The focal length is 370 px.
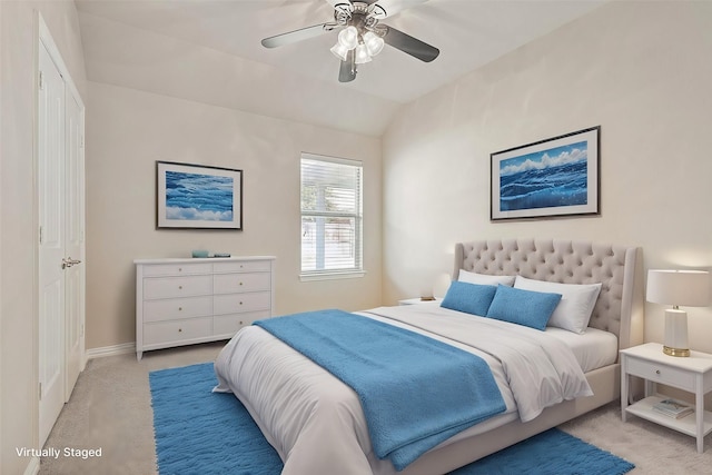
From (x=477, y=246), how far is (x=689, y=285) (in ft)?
6.00

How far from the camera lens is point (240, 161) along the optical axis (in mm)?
4434

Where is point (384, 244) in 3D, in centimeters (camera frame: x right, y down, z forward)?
(42, 10, 545)

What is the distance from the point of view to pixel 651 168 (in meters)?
2.65

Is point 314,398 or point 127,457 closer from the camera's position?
point 314,398

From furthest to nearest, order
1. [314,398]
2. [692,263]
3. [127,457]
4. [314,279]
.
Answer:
[314,279], [692,263], [127,457], [314,398]

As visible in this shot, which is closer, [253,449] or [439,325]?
[253,449]

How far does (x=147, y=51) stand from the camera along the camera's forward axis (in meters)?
3.52

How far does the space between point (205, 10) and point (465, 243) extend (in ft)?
10.8

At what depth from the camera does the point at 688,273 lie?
225cm

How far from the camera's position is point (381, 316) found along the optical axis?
3.04m

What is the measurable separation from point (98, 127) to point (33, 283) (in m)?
2.43

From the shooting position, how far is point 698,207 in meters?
2.42

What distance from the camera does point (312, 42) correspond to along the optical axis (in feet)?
11.7

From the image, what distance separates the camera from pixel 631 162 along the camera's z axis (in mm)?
2760

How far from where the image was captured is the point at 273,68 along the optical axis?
405 cm

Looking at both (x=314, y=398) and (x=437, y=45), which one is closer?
(x=314, y=398)

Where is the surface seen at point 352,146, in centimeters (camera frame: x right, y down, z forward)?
(-6, -130, 525)

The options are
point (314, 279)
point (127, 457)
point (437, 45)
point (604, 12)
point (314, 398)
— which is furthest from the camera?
point (314, 279)

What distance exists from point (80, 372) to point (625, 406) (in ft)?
14.0

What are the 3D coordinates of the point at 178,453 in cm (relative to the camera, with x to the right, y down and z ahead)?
(-98, 119, 202)

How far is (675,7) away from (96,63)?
474 cm

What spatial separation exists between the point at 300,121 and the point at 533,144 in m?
2.83
